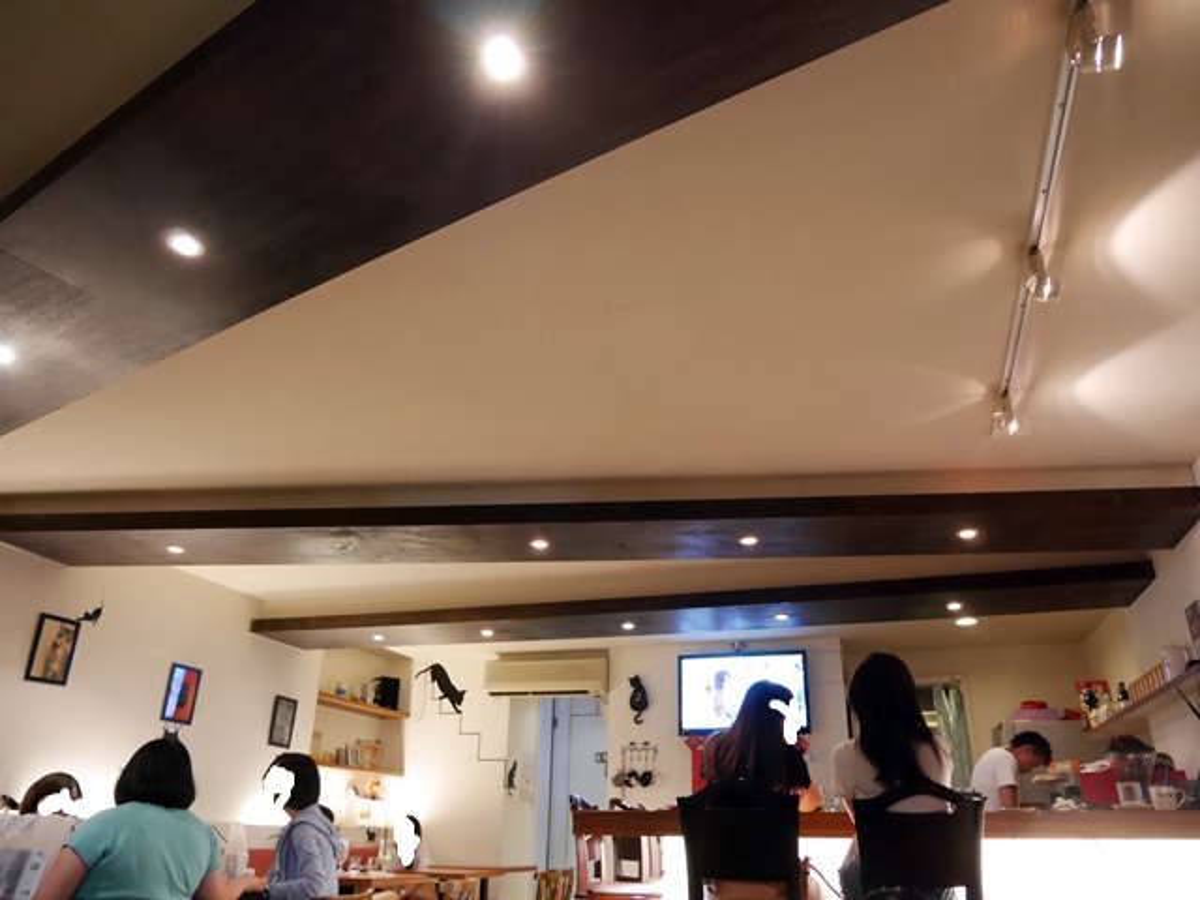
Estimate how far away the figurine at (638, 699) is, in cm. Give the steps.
Opposite edges: (638, 674), (639, 724)
True size ≈ 39.4 cm
Size in pixels = √((639 - 638)² + (724 - 674)²) = 50 px
Focal length ≈ 830 px
Depth = focal length · true size / size in pixels = 830 · 39.4 / 50 = 654.0 cm
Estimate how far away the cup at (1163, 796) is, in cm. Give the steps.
Opposite edges: (1148, 793), (1183, 793)
True size ≈ 12.9 cm
Size in pixels = 1183 - 1148 = 35 px
Depth = focal length · true size / size in pixels = 830 · 12.9 / 35 = 305.9 cm
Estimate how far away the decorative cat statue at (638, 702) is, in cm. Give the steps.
Opposite edges: (638, 674), (639, 724)
True size ≈ 39.4 cm
Size in pixels = √((639 - 638)² + (724 - 674)²) = 50 px
Depth = focal length · true size / size in pixels = 830 · 39.4 / 50 = 654.0 cm
